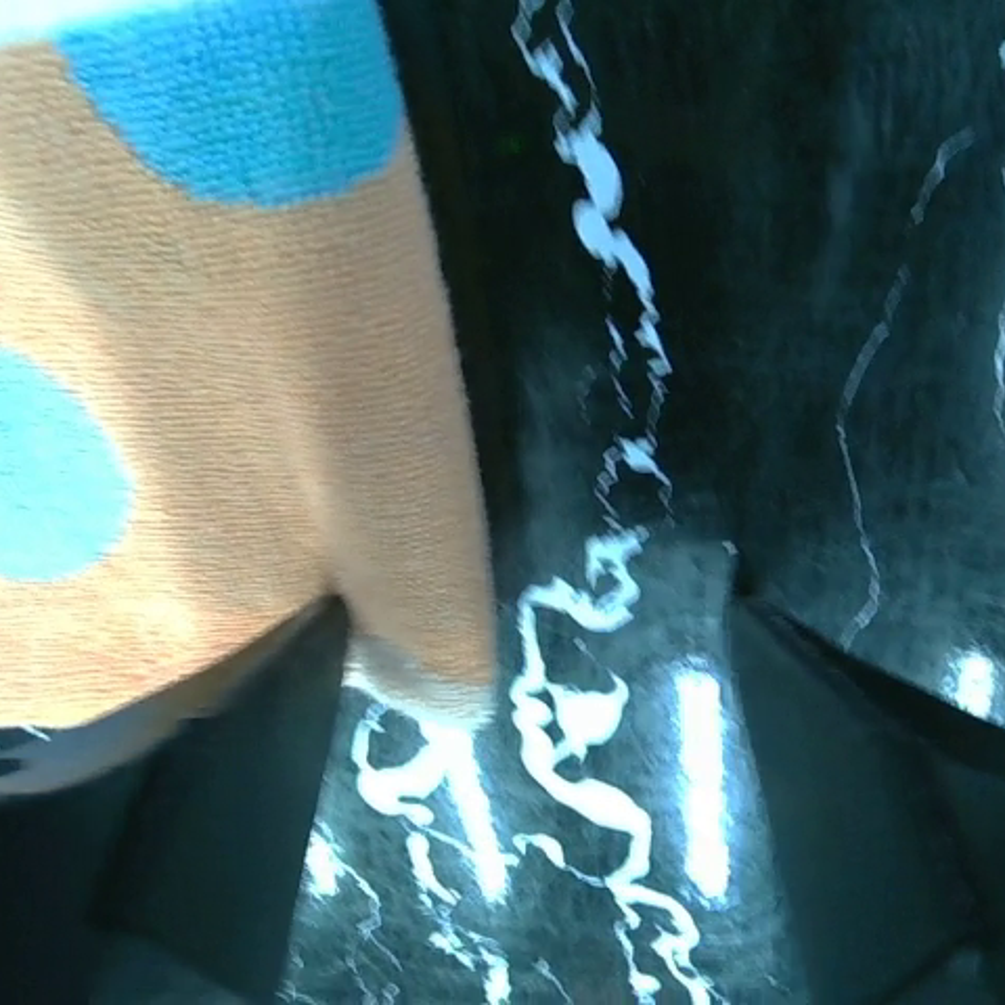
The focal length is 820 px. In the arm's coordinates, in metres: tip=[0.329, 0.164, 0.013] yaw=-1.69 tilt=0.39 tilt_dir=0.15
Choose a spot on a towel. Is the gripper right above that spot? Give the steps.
Towel: pixel (168, 409)
Going straight down, the gripper lands at: (540, 601)
Error right in the picture ≈ -0.055 m
Error up in the picture ≈ 0.043 m
Picture right, in the arm's axes = (cos(yaw), sin(yaw)) = (cos(-1.69), sin(-1.69)) = (-0.119, -0.993)
Picture up, in the arm's axes = (-sin(yaw), cos(yaw)) = (0.993, -0.119)
Move = error right · picture right + error up · picture up = -0.055 · (-0.119, -0.993) + 0.043 · (0.993, -0.119) = (0.049, 0.049) m
Goal = tip + move = (0.329, 0.164) + (0.049, 0.049) = (0.378, 0.213) m
Distance to move = √(0.049² + 0.049²) = 0.069 m
Lined up (within 0.02 m)? 0.069 ≥ 0.02, so no
